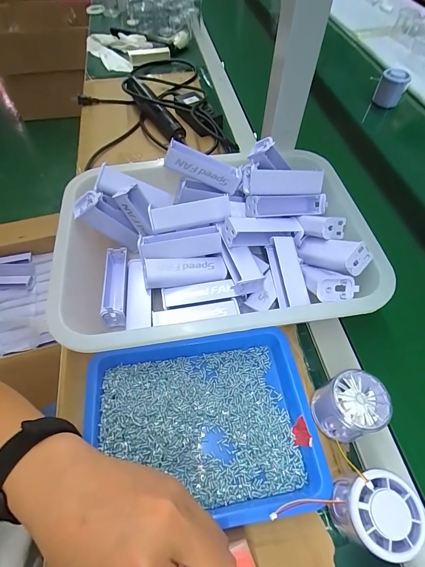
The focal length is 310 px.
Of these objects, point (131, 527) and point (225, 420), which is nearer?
point (131, 527)

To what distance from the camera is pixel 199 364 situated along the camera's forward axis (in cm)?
36.0

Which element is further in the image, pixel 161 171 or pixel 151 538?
pixel 161 171

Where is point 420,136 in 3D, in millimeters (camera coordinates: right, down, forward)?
(710, -501, 1071)

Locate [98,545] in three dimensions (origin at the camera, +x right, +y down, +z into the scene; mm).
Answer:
(-63, 144, 174)

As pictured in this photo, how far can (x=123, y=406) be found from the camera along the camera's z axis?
325 millimetres

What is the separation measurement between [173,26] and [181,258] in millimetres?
782

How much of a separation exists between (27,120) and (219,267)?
1.942 metres

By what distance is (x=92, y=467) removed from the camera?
0.763 ft

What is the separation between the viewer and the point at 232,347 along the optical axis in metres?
0.367

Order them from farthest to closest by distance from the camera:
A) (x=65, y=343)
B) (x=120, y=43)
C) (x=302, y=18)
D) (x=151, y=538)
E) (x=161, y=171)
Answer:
(x=120, y=43) > (x=161, y=171) > (x=302, y=18) > (x=65, y=343) > (x=151, y=538)

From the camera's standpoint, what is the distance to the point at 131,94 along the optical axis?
2.053 ft

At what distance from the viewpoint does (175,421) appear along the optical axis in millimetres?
321

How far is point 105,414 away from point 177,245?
0.202 m

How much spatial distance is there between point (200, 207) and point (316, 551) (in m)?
0.364

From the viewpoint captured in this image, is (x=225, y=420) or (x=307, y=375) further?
(x=307, y=375)

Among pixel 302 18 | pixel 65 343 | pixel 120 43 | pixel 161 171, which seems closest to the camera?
pixel 65 343

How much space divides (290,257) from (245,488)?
26.0cm

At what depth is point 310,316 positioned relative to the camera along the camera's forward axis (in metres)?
0.303

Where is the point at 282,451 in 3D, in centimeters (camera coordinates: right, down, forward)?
(6.9, 16.4, 30.8)

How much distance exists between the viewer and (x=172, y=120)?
572 millimetres

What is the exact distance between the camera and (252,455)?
1.005ft

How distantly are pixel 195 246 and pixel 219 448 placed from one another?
0.742ft
